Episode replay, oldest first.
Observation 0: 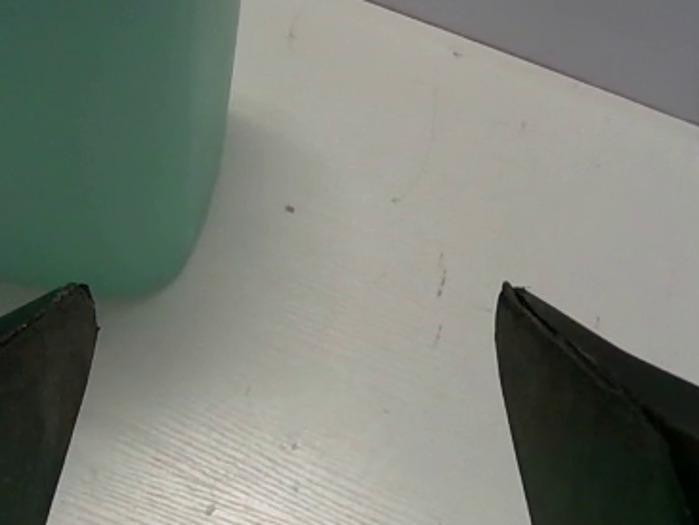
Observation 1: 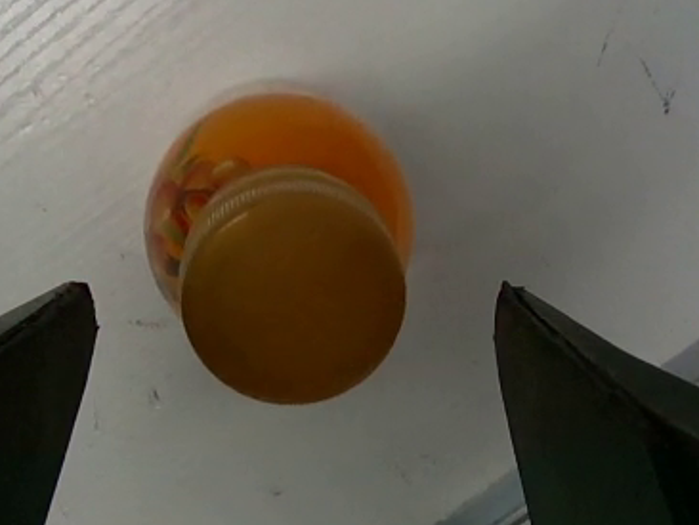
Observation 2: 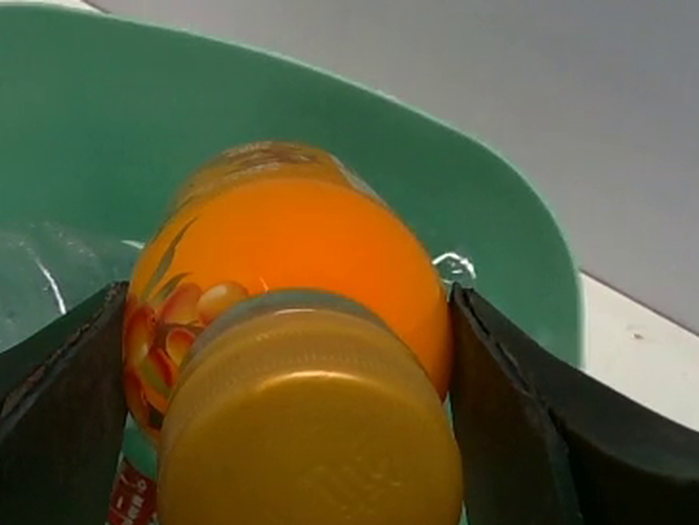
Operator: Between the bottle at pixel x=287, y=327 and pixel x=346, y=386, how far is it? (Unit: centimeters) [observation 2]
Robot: Approximately 1.3 cm.
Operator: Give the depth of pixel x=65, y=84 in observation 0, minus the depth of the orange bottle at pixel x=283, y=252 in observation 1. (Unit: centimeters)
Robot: 13.1 cm.
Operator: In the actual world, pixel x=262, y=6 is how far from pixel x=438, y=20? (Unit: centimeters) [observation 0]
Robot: Approximately 14.4 cm.
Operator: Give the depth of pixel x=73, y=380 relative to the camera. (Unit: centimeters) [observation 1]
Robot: Approximately 13.7 cm.
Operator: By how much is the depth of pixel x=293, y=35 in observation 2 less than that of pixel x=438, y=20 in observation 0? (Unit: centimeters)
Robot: 16.4 cm.
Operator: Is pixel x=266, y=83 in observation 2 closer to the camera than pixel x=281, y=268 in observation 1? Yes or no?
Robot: No.
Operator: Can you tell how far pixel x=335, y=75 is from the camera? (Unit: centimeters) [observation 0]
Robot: Approximately 56.8 cm.
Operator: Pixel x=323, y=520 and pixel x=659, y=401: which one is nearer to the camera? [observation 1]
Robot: Pixel x=659, y=401.
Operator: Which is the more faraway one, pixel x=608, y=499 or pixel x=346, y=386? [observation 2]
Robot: Pixel x=346, y=386.
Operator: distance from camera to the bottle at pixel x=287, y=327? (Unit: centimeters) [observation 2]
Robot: Approximately 9.7 cm.
